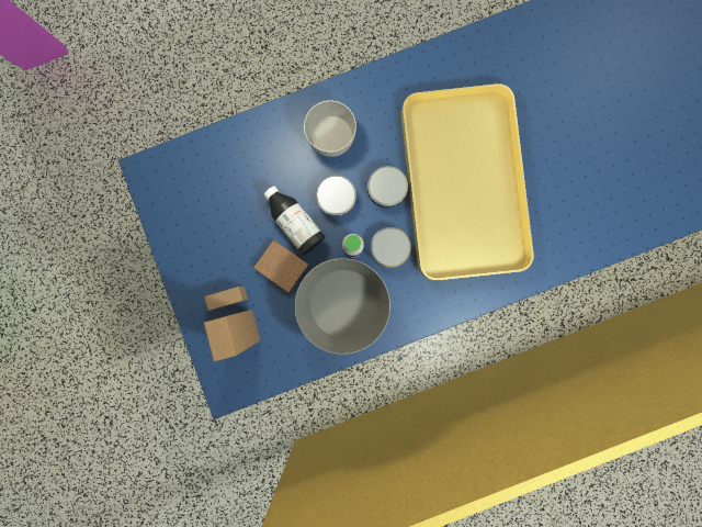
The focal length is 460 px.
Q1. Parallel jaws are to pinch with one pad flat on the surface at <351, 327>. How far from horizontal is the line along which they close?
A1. 90 deg

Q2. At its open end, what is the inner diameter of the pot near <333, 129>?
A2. 103mm

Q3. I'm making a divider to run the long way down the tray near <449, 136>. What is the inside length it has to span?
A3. 389mm

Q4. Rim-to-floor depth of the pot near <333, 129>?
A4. 64mm

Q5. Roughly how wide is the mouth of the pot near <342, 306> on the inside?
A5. 183mm

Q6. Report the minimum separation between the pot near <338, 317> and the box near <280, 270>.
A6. 31mm

